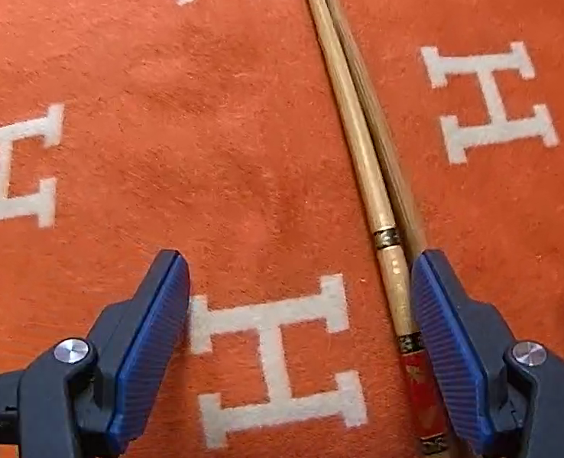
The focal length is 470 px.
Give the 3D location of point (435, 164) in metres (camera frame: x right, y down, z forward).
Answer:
(0.049, -0.020, 0.144)

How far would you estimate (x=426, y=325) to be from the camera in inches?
4.36

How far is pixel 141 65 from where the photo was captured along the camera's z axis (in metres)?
0.153

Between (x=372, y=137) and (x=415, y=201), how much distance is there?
2.5 cm

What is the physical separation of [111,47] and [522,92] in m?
0.153

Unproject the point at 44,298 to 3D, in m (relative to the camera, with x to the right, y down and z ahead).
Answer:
(-0.074, 0.024, 0.134)

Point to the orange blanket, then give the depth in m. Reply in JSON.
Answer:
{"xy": [160, 99], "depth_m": 0.150}

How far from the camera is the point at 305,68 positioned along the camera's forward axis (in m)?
0.153

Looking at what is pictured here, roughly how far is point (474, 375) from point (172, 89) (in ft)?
0.414

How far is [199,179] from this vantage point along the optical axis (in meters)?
0.143

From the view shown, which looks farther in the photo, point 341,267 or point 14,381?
point 341,267

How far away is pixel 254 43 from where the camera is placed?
0.509 feet

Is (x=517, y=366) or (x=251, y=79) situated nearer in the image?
(x=517, y=366)

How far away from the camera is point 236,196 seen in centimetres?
14.2

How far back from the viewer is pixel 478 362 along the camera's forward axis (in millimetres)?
81

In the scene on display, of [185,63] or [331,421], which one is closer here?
[331,421]

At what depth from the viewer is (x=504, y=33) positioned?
0.516 ft

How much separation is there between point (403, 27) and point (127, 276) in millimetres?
129
